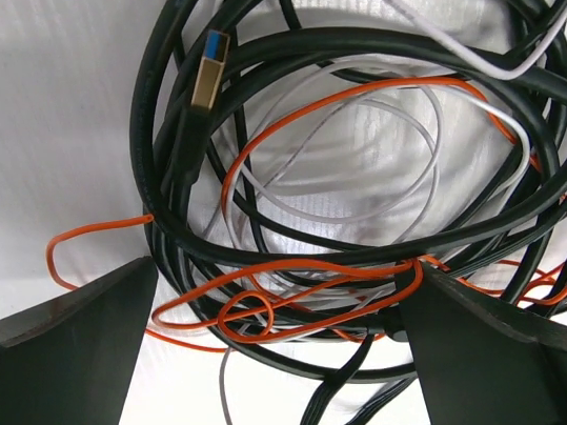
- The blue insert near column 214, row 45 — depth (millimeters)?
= 90
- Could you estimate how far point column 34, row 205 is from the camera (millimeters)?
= 129
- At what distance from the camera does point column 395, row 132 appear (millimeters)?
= 136
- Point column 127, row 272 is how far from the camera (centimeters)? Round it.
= 13
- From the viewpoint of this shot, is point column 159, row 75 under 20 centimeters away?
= yes
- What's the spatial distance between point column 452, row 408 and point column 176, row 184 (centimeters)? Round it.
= 9
